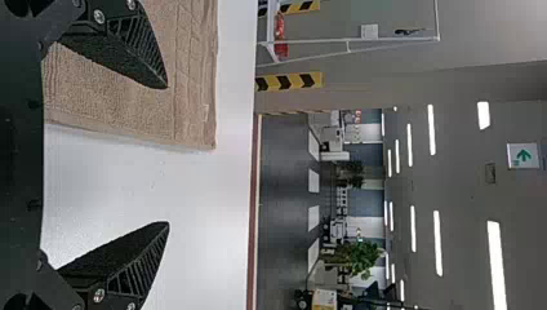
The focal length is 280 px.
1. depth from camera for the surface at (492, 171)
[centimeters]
346 cm or so.
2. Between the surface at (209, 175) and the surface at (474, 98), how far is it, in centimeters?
It comes to 278 cm.
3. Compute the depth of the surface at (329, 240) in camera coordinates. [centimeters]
Depth: 932 cm.
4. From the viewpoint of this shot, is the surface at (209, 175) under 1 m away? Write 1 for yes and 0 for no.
1
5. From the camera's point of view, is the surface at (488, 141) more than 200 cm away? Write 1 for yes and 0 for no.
1
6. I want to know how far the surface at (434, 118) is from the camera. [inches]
The depth is 233 in.
